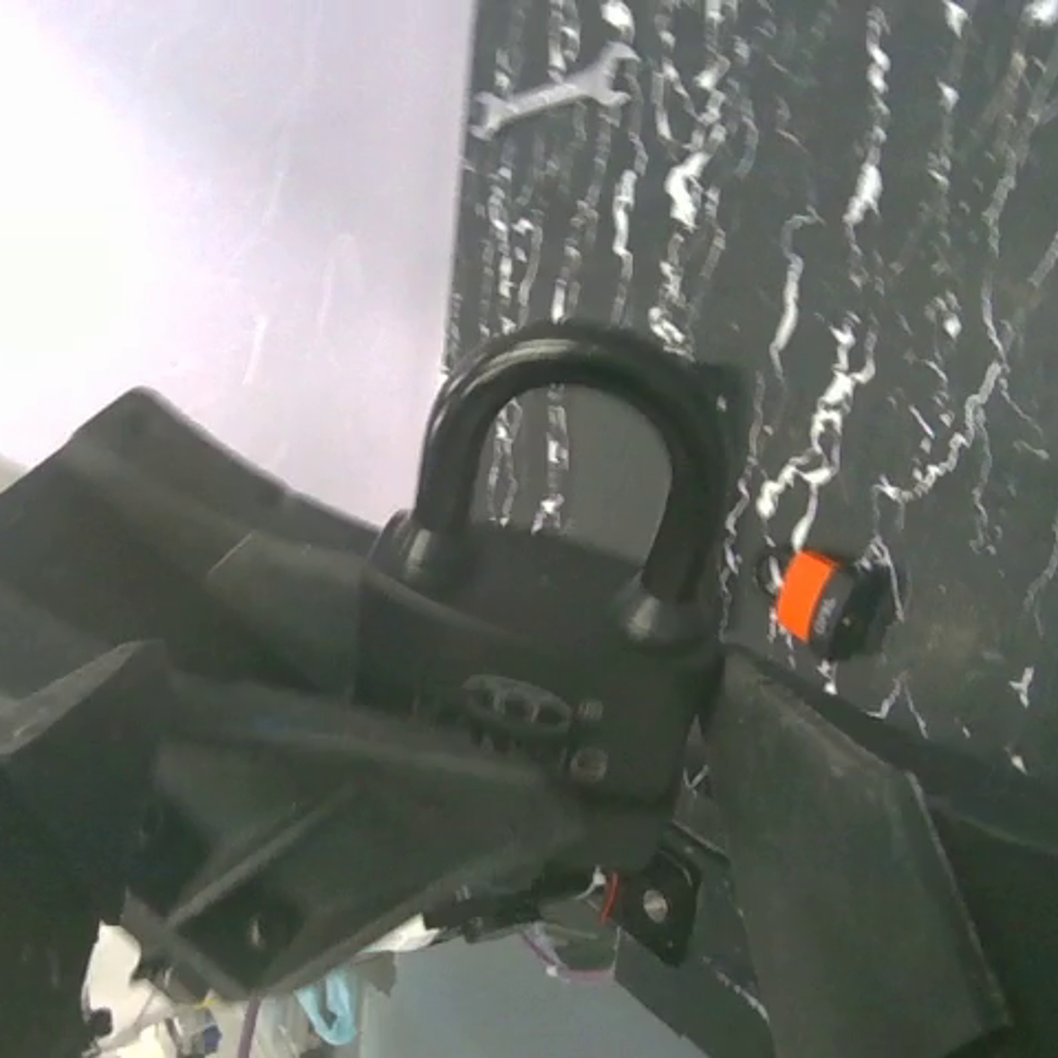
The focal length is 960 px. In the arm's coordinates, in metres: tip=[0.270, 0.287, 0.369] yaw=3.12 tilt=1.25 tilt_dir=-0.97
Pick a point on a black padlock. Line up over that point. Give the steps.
Black padlock: pixel (536, 640)
Where the gripper would land: (432, 660)
Offset right in the image ≈ 0.020 m
Offset up in the image ≈ 0.004 m
Image right, in the arm's axes = (cos(yaw), sin(yaw)) = (cos(3.12), sin(3.12)) = (-1.000, 0.022)
Image up, in the arm's axes = (-sin(yaw), cos(yaw)) = (-0.022, -1.000)
Move = offset right × image right + offset up × image up = 0.020 × (-1.000, 0.022) + 0.004 × (-0.022, -1.000) = (-0.020, -0.004) m
New position = tip + move = (0.270, 0.287) + (-0.020, -0.004) = (0.250, 0.283) m
Distance to move = √((-0.020)² + (-0.004)²) = 0.02040 m
Already lined up (within 0.02 m)? 0.02040 ≥ 0.02, so no
